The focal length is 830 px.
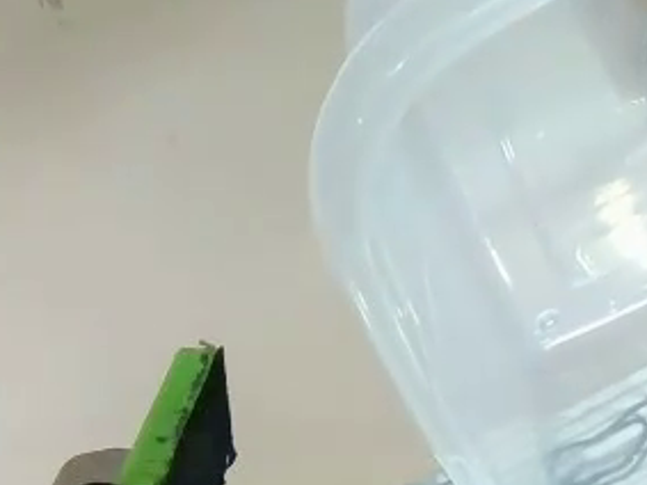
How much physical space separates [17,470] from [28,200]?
0.736 feet

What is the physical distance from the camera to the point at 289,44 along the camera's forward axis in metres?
0.38

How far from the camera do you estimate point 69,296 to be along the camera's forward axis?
448mm

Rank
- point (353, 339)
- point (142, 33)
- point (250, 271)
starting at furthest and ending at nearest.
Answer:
point (353, 339) → point (250, 271) → point (142, 33)

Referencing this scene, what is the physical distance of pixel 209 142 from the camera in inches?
15.91

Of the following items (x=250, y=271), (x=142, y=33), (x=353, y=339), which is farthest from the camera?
(x=353, y=339)

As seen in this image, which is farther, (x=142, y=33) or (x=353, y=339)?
(x=353, y=339)

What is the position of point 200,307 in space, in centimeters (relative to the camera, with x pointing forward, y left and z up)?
(46.7, 7.0, -3.7)

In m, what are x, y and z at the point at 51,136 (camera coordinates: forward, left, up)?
(0.388, 0.133, 0.050)

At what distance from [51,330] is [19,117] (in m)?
0.14

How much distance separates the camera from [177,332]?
0.48 meters

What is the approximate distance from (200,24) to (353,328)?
0.21 metres

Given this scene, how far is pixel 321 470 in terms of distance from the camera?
57.5 centimetres

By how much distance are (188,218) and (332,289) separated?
3.83 inches

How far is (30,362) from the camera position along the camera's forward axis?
18.66 inches

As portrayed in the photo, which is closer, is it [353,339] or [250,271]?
[250,271]

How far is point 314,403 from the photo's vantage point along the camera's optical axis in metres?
0.53

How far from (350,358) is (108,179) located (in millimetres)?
192

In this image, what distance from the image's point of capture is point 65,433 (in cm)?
51.4

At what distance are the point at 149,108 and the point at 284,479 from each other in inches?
11.96

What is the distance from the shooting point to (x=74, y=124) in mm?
387

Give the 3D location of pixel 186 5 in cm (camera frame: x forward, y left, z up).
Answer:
(36.0, 6.3, 10.5)
